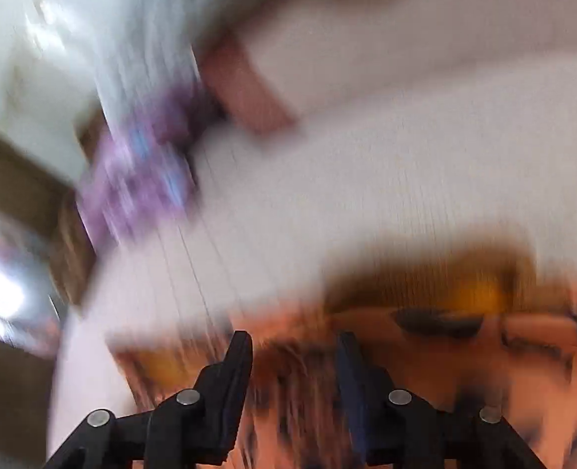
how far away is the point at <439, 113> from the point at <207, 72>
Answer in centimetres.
26.7 centimetres
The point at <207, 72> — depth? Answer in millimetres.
329 millimetres
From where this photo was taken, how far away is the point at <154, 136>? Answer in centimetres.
32.8 centimetres
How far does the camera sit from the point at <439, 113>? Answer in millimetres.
220 millimetres
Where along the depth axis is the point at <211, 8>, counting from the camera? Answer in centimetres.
21.0 centimetres
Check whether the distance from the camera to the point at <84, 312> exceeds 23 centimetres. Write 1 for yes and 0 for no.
1
